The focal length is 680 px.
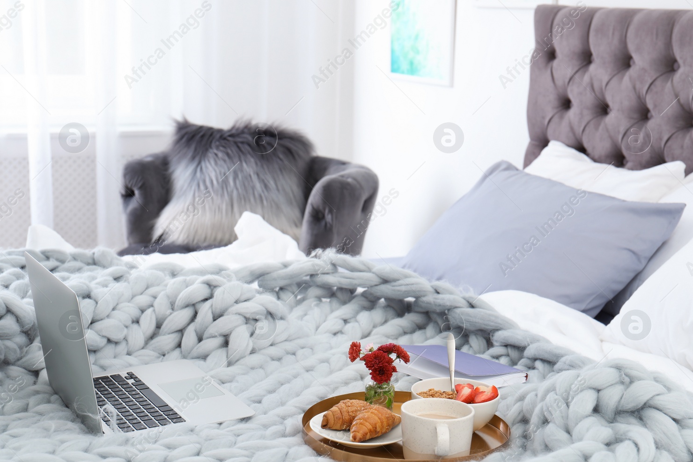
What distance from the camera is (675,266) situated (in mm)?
1357

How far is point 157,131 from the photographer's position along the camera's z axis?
11.4 ft

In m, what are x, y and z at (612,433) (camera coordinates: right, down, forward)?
(0.32, 0.24, 0.82)

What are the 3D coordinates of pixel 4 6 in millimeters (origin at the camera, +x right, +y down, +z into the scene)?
(-1522, -1000, 3074)

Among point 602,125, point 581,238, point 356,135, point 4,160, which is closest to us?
point 581,238

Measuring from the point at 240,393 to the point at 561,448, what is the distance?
462 mm

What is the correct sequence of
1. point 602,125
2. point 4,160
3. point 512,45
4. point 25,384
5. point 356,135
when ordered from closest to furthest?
1. point 25,384
2. point 602,125
3. point 512,45
4. point 4,160
5. point 356,135

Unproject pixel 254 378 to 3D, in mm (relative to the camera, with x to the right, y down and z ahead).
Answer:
(-143, 228, 1058)

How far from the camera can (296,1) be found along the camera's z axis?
360 centimetres

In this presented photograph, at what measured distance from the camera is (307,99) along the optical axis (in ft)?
12.1

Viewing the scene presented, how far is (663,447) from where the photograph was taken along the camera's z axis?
2.69 ft

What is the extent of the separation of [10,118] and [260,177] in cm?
130

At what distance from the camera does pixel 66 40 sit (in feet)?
10.8

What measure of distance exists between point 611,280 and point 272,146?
167 centimetres

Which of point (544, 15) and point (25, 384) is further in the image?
point (544, 15)

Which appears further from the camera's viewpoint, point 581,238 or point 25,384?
point 581,238

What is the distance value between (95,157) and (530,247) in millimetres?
2390

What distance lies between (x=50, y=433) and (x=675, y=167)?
60.3 inches

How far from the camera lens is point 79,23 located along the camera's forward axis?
10.6 ft

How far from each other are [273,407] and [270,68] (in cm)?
290

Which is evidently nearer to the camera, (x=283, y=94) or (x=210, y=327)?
(x=210, y=327)

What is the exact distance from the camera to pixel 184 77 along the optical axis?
3.47 metres

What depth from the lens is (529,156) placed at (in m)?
2.28
